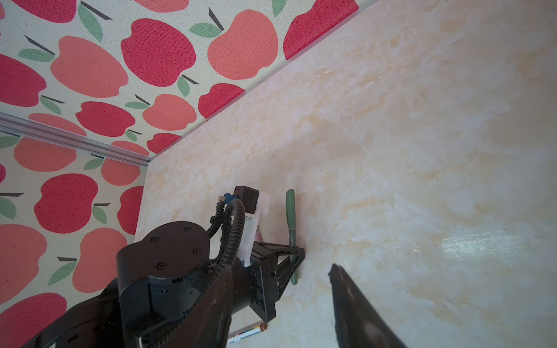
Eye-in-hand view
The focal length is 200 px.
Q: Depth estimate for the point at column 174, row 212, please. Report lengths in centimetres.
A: 59.3 cm
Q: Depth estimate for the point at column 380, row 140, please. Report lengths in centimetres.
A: 30.1 cm
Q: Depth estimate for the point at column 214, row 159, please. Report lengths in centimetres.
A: 54.5 cm
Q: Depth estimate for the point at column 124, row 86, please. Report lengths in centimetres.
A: 54.0 cm
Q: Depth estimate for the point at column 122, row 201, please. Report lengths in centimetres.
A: 76.4 cm
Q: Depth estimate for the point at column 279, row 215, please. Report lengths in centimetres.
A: 37.0 cm
